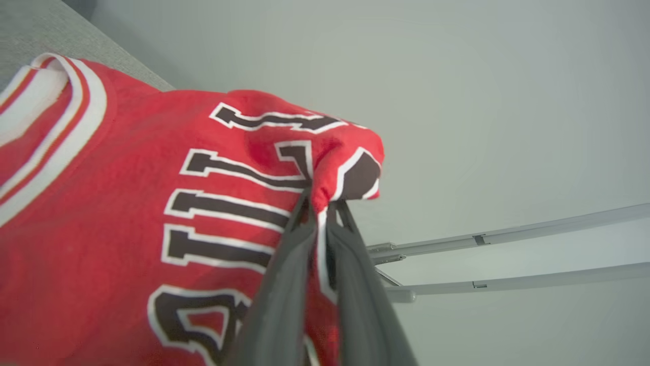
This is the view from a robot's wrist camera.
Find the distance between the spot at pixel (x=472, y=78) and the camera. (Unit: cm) About 40.4 cm.
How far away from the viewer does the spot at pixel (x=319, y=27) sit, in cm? About 38.1 cm.
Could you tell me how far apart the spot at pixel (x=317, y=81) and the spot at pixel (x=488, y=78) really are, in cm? About 28.5 cm.
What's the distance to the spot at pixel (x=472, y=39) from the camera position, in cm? About 36.9 cm.
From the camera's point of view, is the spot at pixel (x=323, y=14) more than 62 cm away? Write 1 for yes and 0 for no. 0
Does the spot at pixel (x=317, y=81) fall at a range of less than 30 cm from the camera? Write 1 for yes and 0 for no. 0
